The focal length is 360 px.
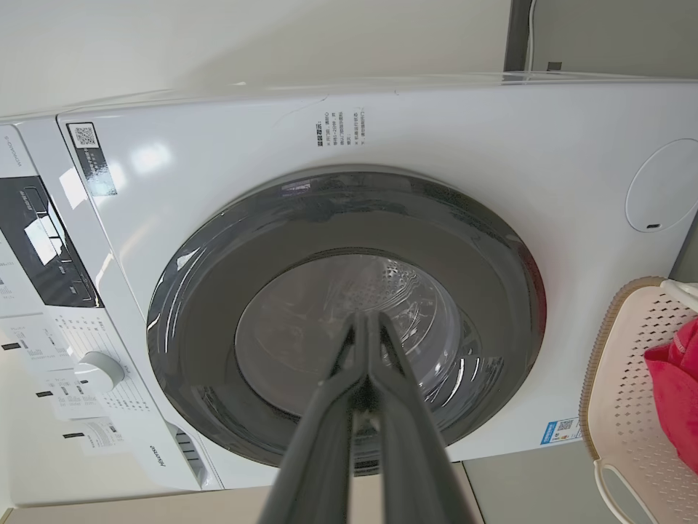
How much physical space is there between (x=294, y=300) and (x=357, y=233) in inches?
5.88

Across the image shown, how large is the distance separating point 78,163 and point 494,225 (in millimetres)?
467

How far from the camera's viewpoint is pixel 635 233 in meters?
0.487

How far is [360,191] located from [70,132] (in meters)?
0.311

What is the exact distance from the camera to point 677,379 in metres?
0.416

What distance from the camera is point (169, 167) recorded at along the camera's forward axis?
0.398m

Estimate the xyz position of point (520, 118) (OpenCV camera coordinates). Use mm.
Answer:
(198, -165, 414)

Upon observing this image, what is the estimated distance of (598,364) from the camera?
1.565 ft

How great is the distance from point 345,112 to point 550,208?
28.8 cm

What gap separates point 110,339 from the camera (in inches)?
19.65

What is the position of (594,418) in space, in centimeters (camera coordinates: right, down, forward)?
(37.5, 23.8, 50.6)

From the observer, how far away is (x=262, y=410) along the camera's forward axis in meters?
0.543

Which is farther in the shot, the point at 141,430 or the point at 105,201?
the point at 141,430

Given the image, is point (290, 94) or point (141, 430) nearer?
point (290, 94)

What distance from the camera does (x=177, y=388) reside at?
0.483m

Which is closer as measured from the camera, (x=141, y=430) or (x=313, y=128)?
(x=313, y=128)

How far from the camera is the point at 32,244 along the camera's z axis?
17.54 inches

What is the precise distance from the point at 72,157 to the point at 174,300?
0.611 feet

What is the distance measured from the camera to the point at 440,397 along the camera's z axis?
53.6cm

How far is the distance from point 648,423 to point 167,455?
0.785 m

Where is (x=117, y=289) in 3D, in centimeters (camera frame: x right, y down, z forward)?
(-29.5, 3.5, 46.4)
